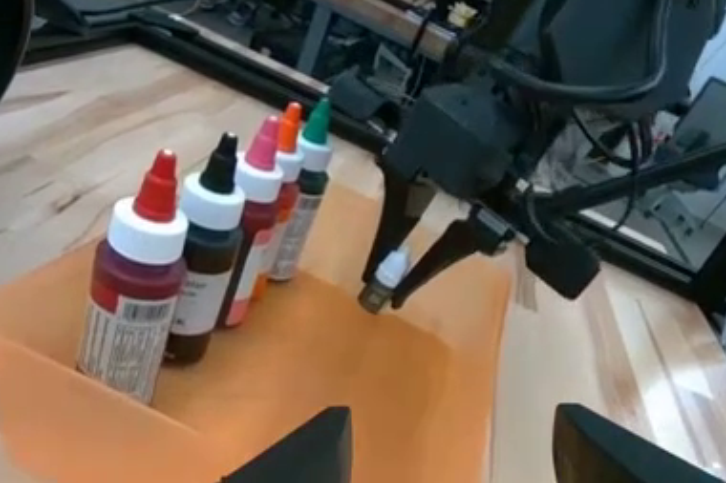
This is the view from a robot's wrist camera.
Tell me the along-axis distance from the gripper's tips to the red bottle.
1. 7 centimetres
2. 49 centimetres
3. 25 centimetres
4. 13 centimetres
4
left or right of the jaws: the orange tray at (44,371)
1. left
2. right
1
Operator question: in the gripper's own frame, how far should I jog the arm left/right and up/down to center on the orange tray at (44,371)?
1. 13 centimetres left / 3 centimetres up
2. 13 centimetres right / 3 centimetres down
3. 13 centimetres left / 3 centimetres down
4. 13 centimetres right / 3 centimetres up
3
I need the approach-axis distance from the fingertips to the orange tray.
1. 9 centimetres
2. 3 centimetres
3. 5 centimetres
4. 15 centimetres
1
